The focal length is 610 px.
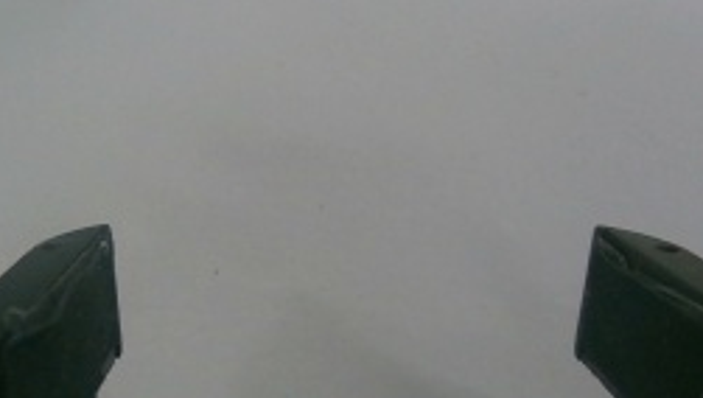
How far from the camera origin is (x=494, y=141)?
180 millimetres

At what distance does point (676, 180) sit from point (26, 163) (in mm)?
181

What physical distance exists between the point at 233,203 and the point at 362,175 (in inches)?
1.42

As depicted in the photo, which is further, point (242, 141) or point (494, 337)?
point (242, 141)

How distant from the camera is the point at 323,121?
180mm

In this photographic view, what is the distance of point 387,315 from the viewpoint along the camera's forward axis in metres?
0.144

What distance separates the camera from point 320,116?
18.1 cm

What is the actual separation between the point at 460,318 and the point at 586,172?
2.41 inches

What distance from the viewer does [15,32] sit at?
0.195 m

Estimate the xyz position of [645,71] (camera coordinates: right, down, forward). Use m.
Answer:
(0.093, -0.040, 0.205)

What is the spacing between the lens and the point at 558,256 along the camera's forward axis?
0.158 m

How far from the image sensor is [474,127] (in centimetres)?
18.3

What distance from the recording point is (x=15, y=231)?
0.489 ft

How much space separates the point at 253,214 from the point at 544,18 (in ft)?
0.418

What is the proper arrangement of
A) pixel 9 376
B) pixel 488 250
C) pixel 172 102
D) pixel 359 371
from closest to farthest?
pixel 9 376
pixel 359 371
pixel 488 250
pixel 172 102

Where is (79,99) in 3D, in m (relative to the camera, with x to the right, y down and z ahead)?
(-0.082, -0.030, 0.178)

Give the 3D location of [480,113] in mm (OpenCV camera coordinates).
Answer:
(38, -25, 186)

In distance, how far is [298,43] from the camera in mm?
200

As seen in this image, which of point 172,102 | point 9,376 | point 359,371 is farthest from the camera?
point 172,102

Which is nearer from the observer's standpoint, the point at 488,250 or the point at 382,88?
the point at 488,250

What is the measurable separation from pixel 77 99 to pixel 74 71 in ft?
0.042

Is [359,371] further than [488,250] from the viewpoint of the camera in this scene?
No

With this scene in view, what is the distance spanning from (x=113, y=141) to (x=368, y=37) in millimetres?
89
